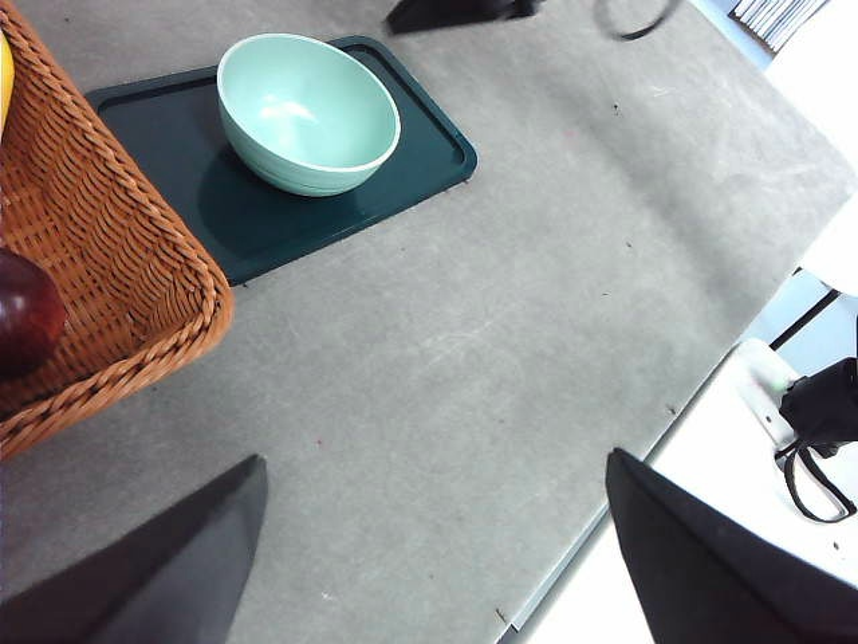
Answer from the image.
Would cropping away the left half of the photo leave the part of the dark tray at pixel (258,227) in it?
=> no
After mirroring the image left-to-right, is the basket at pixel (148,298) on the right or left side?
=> right
